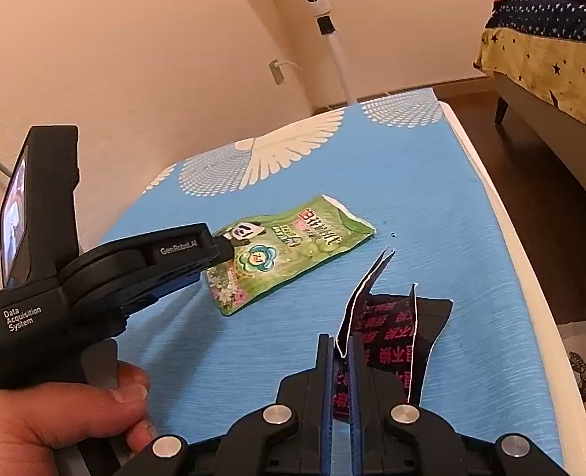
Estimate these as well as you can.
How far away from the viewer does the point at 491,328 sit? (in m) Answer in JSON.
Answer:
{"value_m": 0.141}
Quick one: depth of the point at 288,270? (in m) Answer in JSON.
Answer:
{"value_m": 0.241}
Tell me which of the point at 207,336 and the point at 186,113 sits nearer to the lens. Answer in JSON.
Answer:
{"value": "point at 207,336"}
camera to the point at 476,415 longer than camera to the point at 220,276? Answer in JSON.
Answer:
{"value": false}
